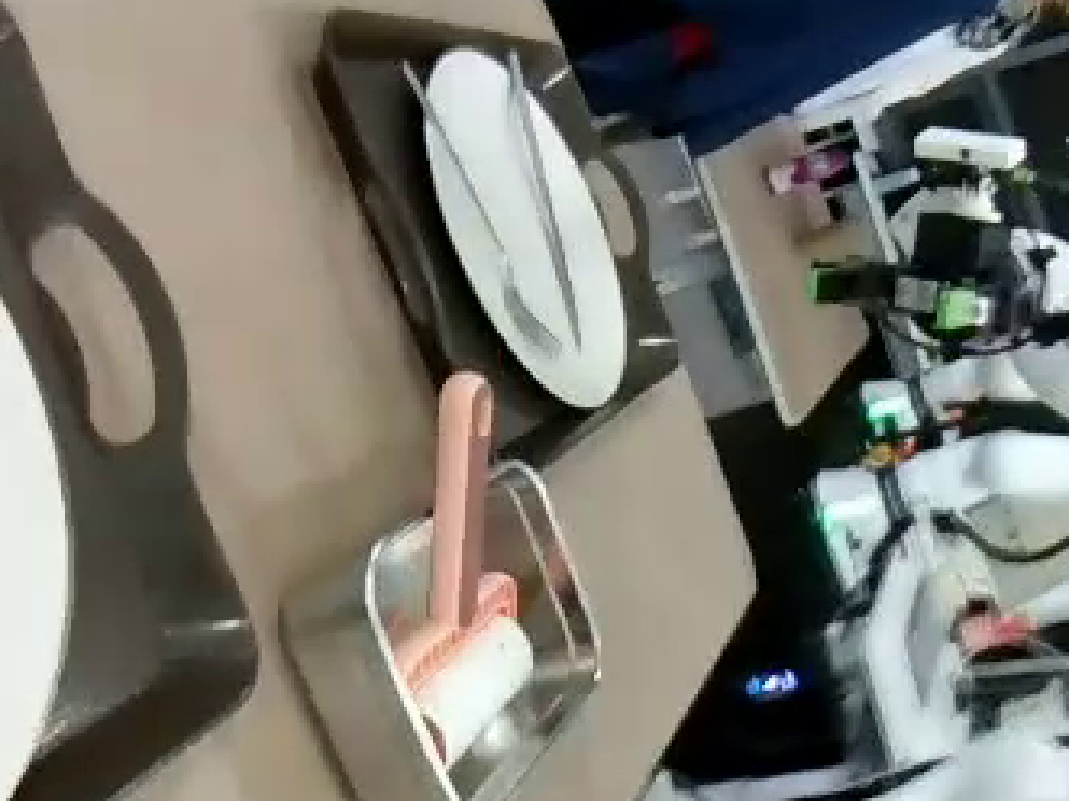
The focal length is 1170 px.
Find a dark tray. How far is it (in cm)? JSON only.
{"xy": [366, 95], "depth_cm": 63.5}
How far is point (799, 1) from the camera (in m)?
1.545
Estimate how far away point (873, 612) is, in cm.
209.2
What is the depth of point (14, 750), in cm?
32.0
